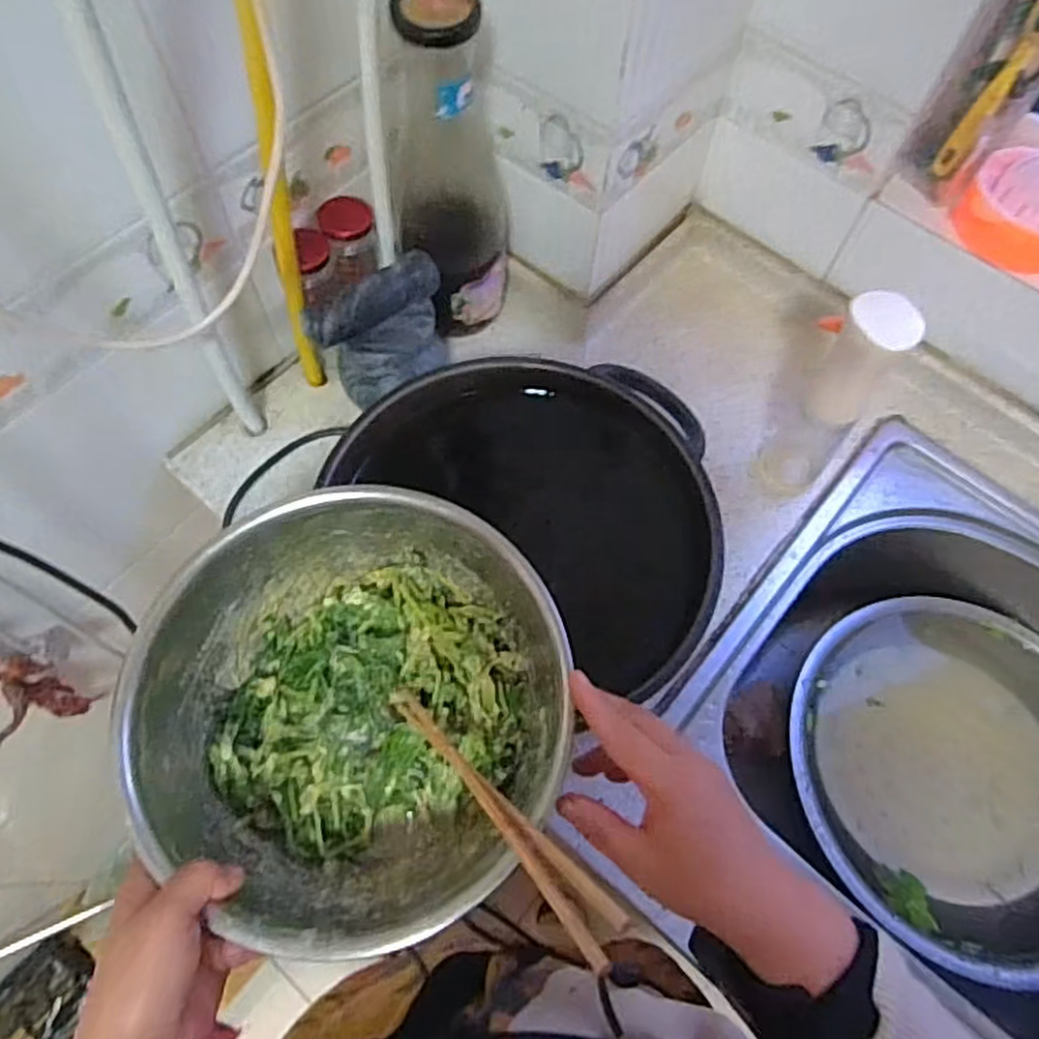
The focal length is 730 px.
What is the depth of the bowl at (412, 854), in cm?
45.0
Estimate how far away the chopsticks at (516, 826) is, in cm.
39.7
